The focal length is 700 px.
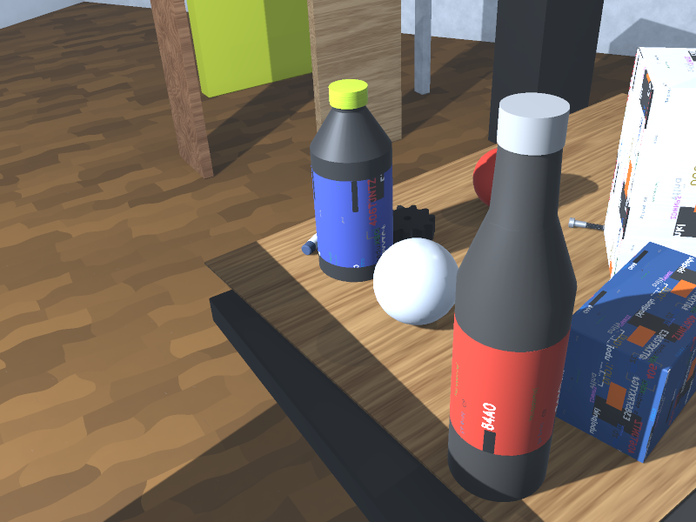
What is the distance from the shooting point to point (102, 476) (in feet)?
4.140

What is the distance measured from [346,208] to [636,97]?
0.783 feet

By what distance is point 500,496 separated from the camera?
40.8 cm

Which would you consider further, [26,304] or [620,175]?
[26,304]

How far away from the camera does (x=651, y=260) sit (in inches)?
18.76

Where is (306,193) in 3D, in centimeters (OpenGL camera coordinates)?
(-12.4, 20.3, -212.1)

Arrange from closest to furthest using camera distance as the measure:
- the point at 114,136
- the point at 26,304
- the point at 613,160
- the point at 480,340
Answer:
the point at 480,340 → the point at 613,160 → the point at 26,304 → the point at 114,136

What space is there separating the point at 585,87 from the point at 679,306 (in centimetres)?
195.4

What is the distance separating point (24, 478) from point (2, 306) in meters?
0.582

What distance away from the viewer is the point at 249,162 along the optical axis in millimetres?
2321

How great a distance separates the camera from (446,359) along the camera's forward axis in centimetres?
51.5

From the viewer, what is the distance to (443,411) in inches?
18.61

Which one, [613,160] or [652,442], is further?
[613,160]

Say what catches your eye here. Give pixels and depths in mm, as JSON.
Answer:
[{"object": "bottle", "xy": [513, 311], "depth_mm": 335}, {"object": "box", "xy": [655, 158], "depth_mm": 510}]

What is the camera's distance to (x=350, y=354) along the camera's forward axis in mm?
525

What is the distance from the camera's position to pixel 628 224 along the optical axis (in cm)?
54.3

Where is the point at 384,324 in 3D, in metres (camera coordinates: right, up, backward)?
(0.029, -0.049, -0.553)

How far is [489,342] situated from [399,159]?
6.477 feet
